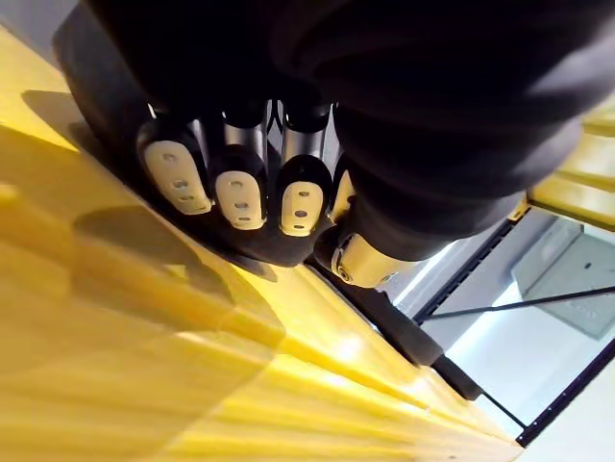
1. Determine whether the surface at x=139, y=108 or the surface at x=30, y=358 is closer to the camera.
The surface at x=30, y=358.
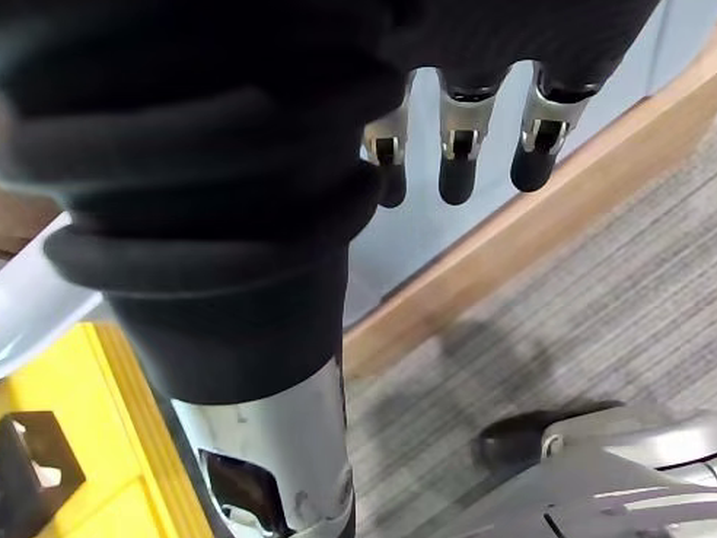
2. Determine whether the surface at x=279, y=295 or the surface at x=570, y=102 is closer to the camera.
The surface at x=279, y=295.
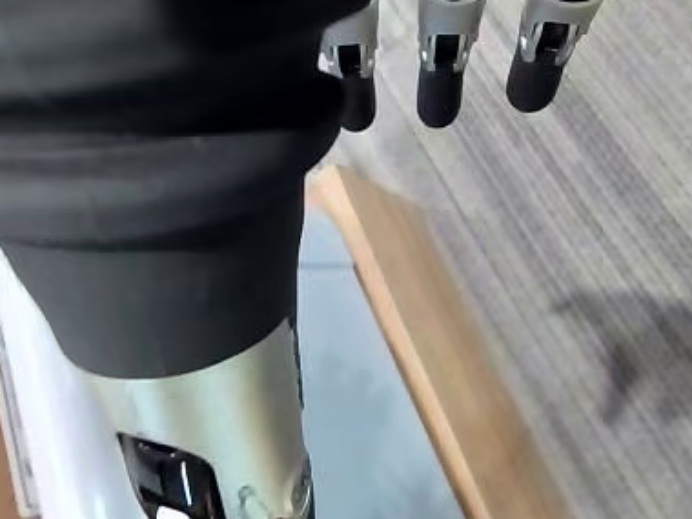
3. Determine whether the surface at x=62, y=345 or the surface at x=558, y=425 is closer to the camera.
The surface at x=62, y=345.
